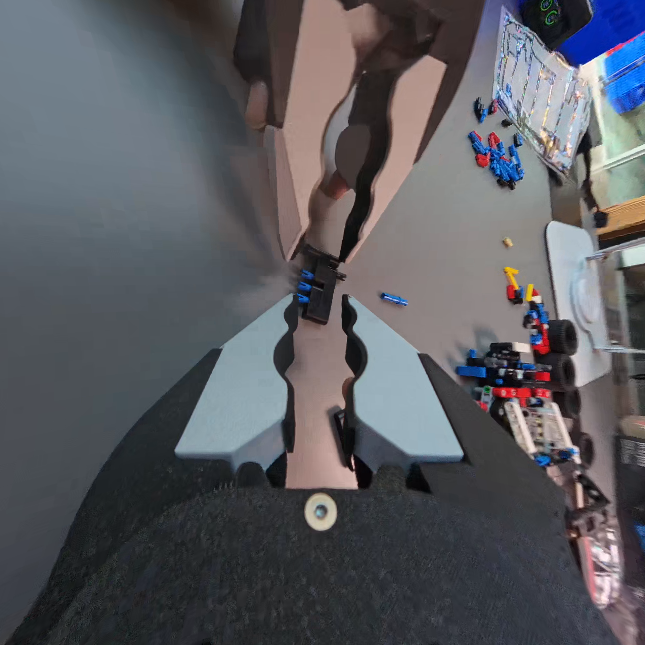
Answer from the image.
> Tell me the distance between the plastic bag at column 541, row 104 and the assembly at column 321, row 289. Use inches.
18 in
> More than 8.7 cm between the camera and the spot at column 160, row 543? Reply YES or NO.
NO
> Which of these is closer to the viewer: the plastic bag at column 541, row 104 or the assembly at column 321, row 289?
The assembly
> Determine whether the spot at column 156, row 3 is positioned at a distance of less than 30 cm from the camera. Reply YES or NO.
YES
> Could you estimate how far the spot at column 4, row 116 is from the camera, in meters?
0.11 m
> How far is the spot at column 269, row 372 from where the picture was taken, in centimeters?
9 cm
